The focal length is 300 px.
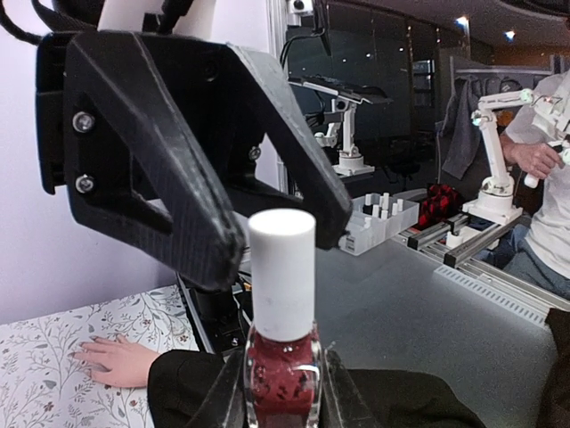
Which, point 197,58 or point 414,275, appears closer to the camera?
point 197,58

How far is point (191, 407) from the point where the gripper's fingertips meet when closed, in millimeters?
291

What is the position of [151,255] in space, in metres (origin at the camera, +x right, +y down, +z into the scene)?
(-0.035, 0.012, 0.077)

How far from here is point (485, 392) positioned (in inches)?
10.92

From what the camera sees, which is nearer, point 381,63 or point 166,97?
point 166,97

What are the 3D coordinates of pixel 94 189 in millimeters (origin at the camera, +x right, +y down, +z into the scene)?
(-61, -7, 86)

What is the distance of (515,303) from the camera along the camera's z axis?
0.421 metres

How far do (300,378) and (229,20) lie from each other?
2.227 ft

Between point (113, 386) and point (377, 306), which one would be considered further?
point (377, 306)

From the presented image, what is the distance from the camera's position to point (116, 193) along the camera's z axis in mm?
91

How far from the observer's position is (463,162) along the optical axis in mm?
1263

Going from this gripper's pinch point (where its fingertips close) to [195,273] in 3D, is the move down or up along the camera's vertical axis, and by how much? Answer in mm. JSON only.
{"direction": "up", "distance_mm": 37}

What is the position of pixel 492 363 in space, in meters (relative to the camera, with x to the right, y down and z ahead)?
(0.295, 0.215, 0.319)

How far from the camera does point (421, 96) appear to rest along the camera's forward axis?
153.17 inches

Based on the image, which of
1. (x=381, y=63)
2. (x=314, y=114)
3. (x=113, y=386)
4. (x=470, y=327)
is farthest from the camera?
(x=381, y=63)

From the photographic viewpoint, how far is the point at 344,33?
329.6 centimetres

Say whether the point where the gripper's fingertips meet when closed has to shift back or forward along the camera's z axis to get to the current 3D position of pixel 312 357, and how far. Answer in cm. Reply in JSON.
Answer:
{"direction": "back", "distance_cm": 2.0}

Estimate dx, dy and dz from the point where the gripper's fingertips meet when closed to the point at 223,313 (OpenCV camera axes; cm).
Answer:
(-9.5, 11.5, 37.1)

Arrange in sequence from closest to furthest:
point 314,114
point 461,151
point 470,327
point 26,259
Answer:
point 470,327
point 26,259
point 314,114
point 461,151

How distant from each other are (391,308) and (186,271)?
485 mm

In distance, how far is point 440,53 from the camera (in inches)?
147.29

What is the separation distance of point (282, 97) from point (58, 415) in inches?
18.80

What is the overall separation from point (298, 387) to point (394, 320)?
17.40 inches

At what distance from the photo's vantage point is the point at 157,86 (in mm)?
67

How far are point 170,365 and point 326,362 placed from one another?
33.7 centimetres

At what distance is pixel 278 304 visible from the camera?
0.069 metres

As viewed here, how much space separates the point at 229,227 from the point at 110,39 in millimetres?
67
